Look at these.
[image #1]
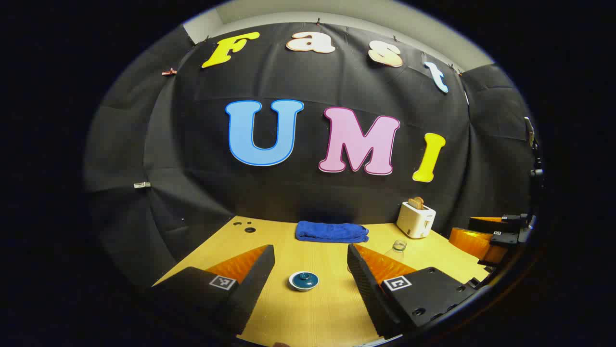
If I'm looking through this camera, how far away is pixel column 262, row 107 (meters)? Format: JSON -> {"result_m": 0.56}
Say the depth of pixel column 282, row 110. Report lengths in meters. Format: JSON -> {"result_m": 0.56}
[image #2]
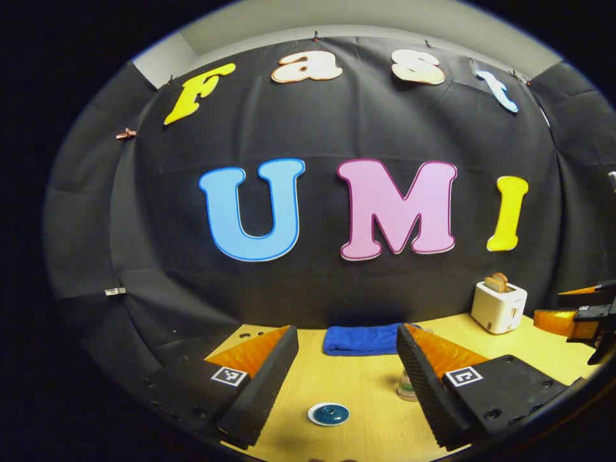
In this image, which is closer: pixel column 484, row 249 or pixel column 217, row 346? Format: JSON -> {"result": "pixel column 484, row 249"}
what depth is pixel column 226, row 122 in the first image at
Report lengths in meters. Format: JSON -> {"result_m": 0.57}
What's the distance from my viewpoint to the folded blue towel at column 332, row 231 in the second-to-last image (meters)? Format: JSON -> {"result_m": 0.72}
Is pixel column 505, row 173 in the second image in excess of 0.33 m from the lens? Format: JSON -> {"result": true}
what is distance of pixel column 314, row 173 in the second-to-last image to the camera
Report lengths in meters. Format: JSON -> {"result_m": 0.66}
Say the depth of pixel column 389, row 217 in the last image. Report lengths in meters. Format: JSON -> {"result_m": 0.51}
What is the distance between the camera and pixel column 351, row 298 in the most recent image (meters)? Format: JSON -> {"result_m": 0.61}
